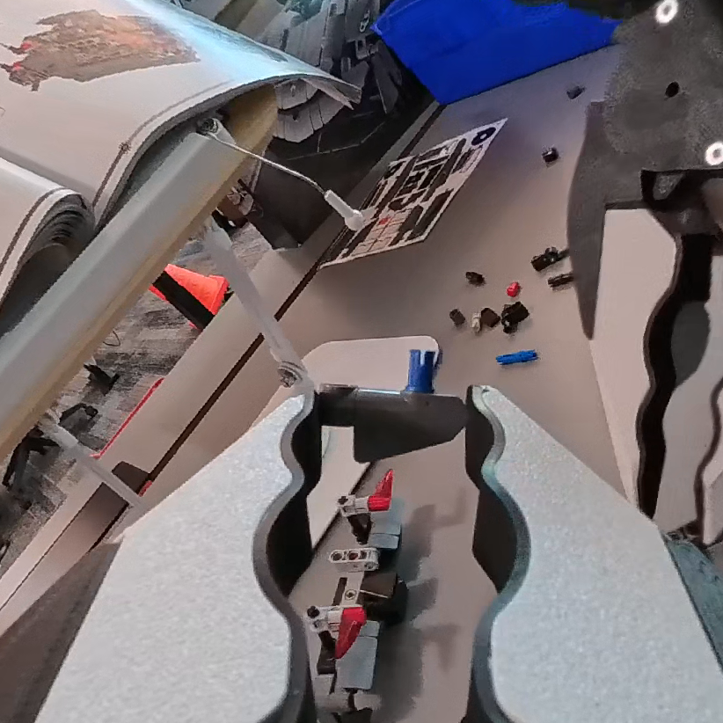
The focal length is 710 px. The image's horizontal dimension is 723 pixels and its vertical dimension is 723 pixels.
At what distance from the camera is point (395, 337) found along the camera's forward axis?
19.67 inches

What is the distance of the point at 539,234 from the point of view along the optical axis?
46.8 centimetres

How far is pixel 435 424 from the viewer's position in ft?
0.437

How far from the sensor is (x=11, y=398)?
32.7 cm

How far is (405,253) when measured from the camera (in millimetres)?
588

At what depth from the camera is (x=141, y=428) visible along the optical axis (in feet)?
2.409

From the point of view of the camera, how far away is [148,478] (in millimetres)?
631
